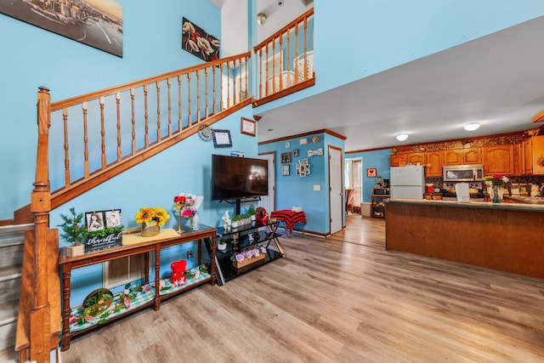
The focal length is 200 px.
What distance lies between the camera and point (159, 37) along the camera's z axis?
301cm

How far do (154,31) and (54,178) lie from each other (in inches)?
95.6

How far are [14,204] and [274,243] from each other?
3261 mm

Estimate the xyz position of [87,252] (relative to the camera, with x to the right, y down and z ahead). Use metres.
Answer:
(-1.44, 0.55, 1.54)

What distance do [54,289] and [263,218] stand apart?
2.10 meters

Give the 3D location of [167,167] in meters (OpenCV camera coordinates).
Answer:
(-1.24, -0.16, 2.33)

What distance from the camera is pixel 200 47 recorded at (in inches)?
139

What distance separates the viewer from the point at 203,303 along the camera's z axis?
1956 millimetres

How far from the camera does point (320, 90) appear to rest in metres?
2.52

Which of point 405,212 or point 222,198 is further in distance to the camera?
point 405,212

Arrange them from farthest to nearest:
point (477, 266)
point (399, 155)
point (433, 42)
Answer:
point (399, 155) > point (477, 266) > point (433, 42)

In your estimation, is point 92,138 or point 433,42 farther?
point 92,138

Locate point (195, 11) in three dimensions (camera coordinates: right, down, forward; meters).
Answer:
(-1.32, -2.96, 3.43)

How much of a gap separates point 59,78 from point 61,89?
12cm

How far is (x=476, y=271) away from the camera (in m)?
2.62

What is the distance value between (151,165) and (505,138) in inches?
290

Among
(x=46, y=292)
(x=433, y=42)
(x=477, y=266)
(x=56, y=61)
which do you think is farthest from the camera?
(x=477, y=266)

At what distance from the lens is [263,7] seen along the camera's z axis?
3729 mm

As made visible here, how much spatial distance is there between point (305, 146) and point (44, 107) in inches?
158

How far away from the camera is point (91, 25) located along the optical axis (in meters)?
2.42

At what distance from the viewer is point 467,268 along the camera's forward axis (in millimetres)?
2727

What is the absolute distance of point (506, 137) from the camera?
468 cm

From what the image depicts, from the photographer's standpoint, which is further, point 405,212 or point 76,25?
point 405,212
